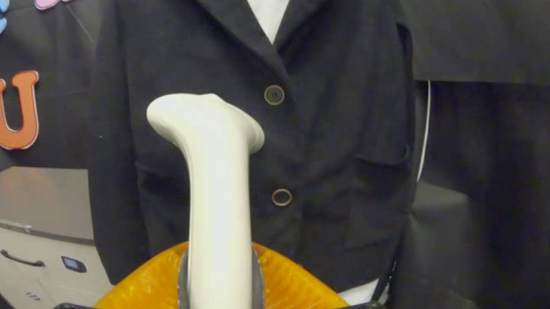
1. Work out how far the spot at (129, 126) is from the black jacket at pixel (342, 108).
A: 54 cm
B: 25 cm
B
2. Depth to the grey cabinet at pixel (33, 226), please.
A: 4 cm
B: 28 cm
C: 14 cm
D: 7 cm
B
3. Let me know whether the black jacket at pixel (342, 108) is farther from the camera than 24 cm.
A: No
B: Yes
B
